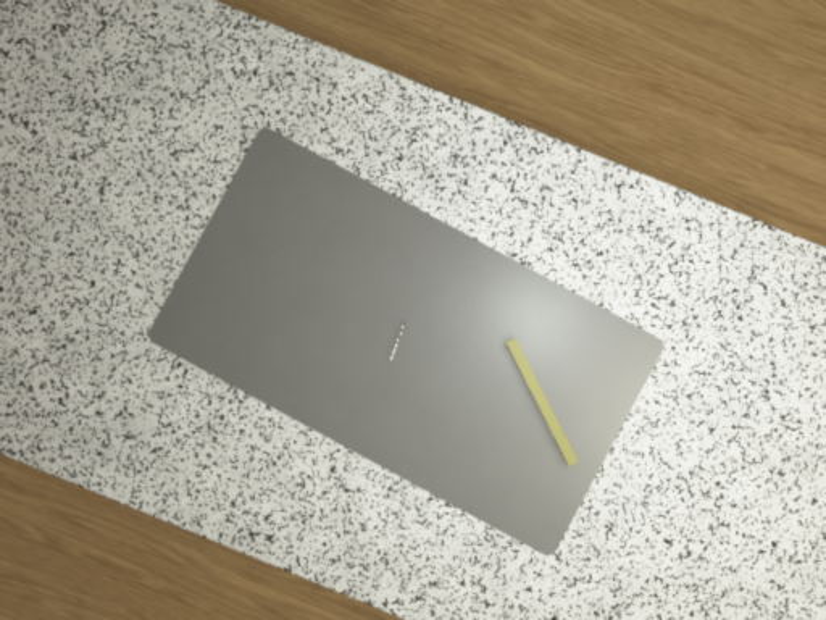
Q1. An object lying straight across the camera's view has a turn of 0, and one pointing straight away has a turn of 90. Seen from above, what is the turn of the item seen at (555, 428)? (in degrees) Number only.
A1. 63

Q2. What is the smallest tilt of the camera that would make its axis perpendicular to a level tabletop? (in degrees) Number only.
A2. 1

